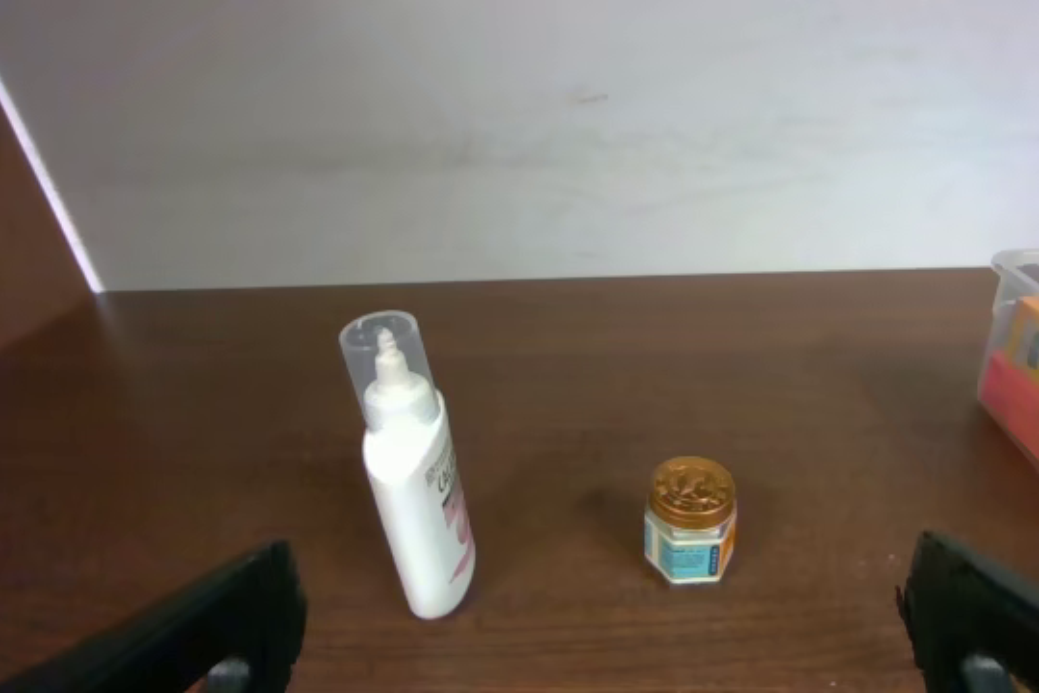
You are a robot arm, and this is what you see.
Suppose a coordinate system puts the bottle at column 420, row 489 at a higher x than the jar. Toward which image side, left or right, does x increase? Answer: left
Reading this image like a line of Arabic text, which would you reach first, the jar or the bottle at column 420, row 489? Answer: the jar
